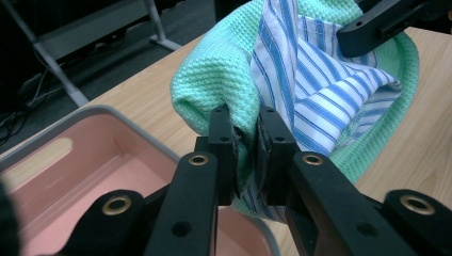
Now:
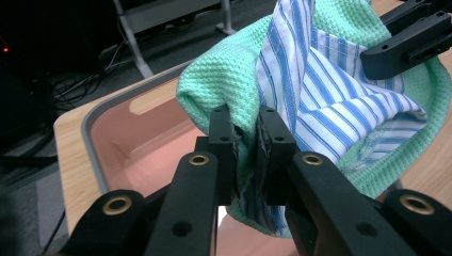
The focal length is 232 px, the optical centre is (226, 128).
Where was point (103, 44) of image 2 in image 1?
[23, 75]
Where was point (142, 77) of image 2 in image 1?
[76, 105]
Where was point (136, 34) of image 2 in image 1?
[60, 60]
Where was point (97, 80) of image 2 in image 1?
[22, 117]
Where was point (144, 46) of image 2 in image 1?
[74, 70]
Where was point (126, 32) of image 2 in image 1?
[46, 60]
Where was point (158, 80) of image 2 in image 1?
[27, 149]
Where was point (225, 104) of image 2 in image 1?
moved
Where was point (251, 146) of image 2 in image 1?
moved
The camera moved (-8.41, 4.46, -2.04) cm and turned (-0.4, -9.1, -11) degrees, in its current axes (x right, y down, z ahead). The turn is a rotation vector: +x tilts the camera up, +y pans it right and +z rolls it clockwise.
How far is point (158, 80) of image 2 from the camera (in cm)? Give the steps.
In image 1: (27, 149)
Lens distortion: small
Without the rotation = (27, 149) rotated by (0.4, 9.1, 11) degrees = (83, 114)
Disparity in x = 83 − 158 = -75 px
Pixels from centre = 83 − 226 = -143 px
Depth = (focal length × move right − pixels from centre × move ahead) / disparity = (232 × (-8.41) − (-143) × (-2.04)) / (-75) = (-1951.12 − 291.72) / (-75) = -2242.84 / (-75) = 29.9 cm
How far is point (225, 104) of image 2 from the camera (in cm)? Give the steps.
In image 1: it moved, so can't triangulate
Depth by eye ≈ 10.5 cm
